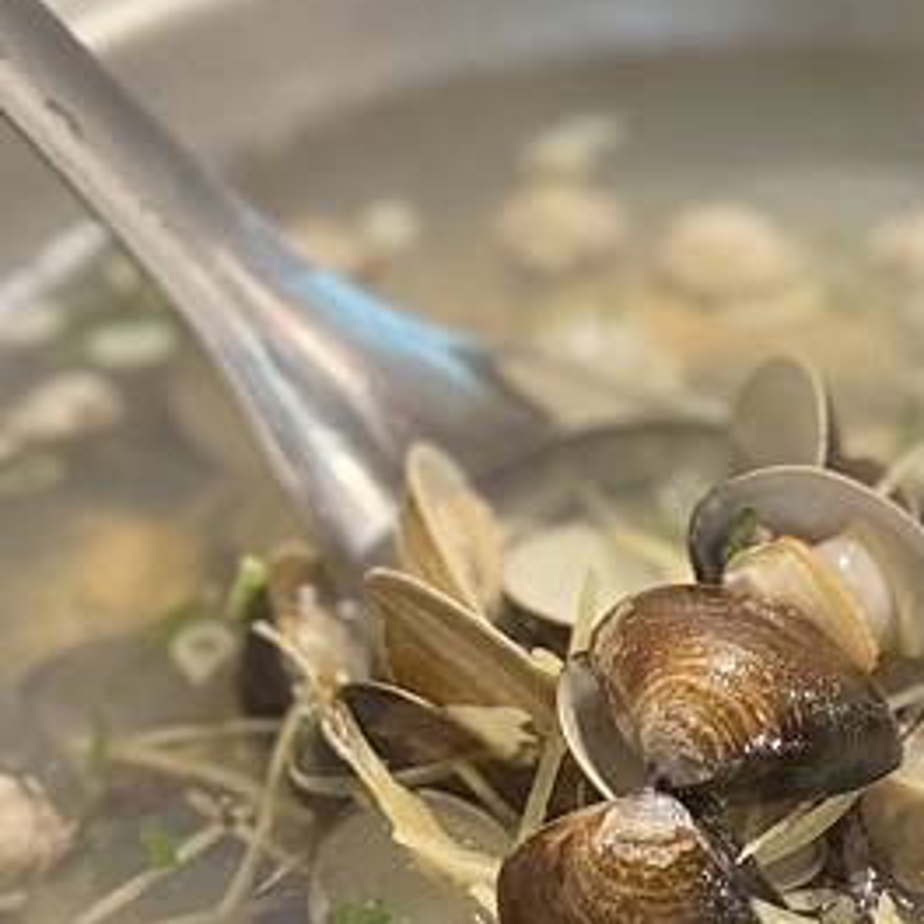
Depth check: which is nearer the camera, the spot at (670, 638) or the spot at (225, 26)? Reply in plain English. The spot at (670, 638) is closer.
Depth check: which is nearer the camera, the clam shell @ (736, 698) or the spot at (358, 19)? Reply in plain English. The clam shell @ (736, 698) is closer.
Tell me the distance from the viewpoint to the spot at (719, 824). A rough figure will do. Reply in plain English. About 380 mm.
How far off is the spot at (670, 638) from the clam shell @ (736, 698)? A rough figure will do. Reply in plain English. Around 13 mm.
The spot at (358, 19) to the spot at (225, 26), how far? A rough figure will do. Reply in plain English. I'd say 27 mm.
